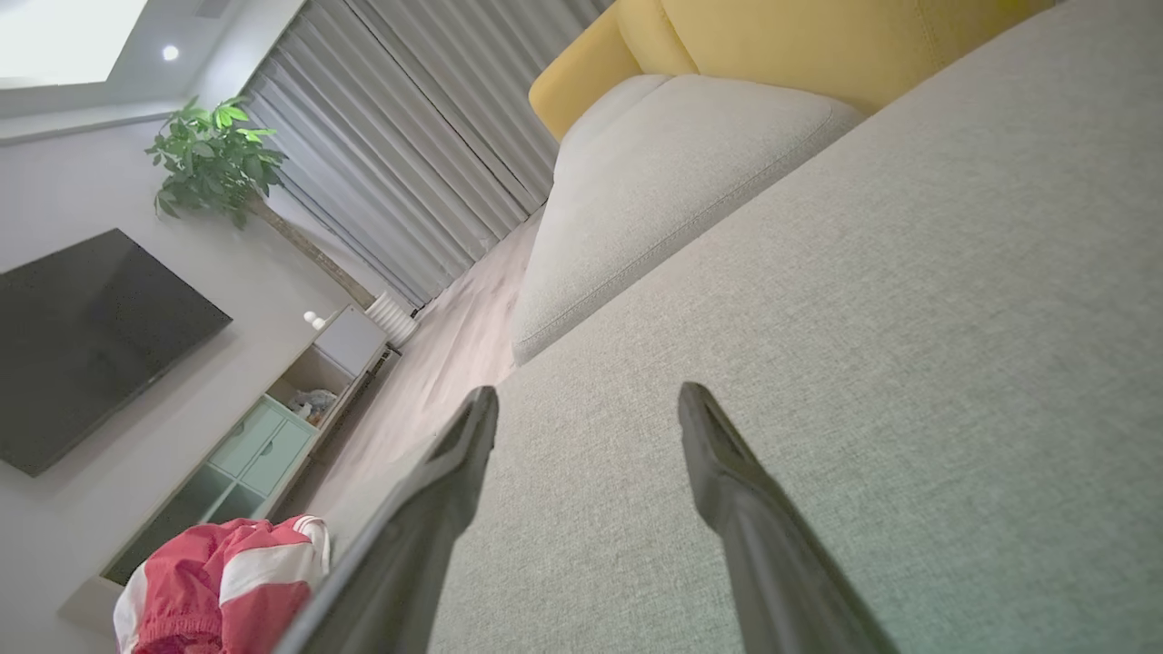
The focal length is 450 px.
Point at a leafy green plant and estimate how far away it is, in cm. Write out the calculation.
Location: (213, 154)
Opposite edges: (206, 212), (224, 101)
Size in the image = sqrt((224 - 206)^2 + (212 - 101)^2) = 112 px
Physical size ≈ 70.9 cm
Depth = focal length * physical size / size in the image = 450 * 70.9 / 112 = 284.9 cm
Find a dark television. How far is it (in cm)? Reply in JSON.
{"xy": [82, 344], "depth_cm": 188.6}
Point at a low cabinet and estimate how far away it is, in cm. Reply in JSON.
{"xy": [263, 446], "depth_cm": 205.4}
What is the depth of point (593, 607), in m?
0.198
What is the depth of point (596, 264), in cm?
62.3
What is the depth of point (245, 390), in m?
2.472
